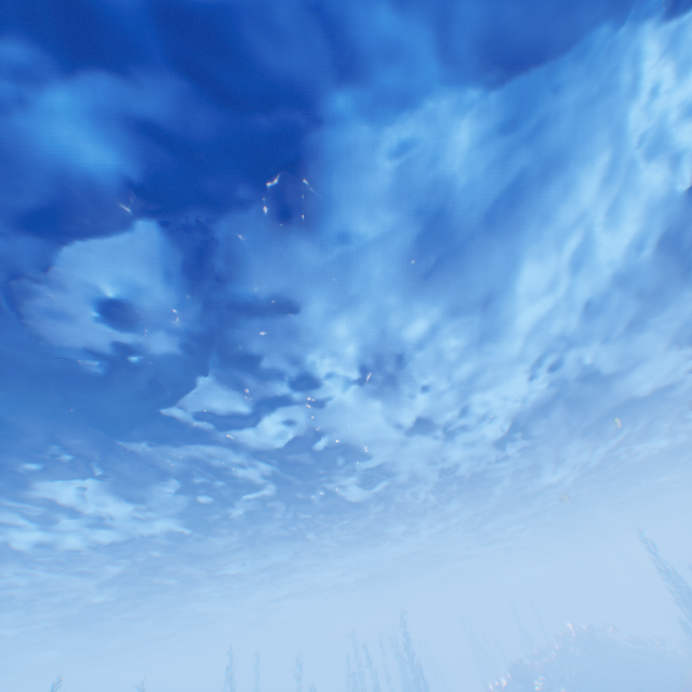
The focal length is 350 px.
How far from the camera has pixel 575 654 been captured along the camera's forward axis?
29.9 m

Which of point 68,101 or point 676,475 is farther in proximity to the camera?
point 676,475

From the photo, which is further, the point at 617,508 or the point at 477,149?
the point at 617,508

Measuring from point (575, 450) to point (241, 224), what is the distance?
23913 millimetres

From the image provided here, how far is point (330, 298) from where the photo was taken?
9281 millimetres

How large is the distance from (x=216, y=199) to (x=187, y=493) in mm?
14067

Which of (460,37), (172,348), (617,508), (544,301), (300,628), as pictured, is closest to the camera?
(460,37)

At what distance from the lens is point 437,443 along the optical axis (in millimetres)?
17188

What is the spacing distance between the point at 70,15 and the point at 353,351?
8.81 m

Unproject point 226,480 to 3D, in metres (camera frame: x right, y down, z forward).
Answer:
(-5.43, 6.12, 15.73)

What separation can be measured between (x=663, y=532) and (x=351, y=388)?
84244mm

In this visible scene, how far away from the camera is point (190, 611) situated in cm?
3466

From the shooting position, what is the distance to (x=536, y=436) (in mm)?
18938

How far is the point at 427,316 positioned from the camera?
10484 mm

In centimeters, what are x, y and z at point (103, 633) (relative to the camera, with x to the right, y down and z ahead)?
(-2396, 2834, 3416)

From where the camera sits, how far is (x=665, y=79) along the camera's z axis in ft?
22.6

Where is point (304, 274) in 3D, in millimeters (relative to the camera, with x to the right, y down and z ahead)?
(-1030, -1779, 8562)

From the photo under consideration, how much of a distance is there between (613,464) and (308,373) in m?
26.7

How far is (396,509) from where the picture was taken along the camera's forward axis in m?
23.6

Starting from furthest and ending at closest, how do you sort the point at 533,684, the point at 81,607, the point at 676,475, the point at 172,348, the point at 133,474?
the point at 676,475 → the point at 81,607 → the point at 533,684 → the point at 133,474 → the point at 172,348

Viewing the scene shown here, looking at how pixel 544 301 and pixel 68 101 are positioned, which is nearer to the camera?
pixel 68 101

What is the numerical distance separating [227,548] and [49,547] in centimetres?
947

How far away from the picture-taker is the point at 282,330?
32.1 feet
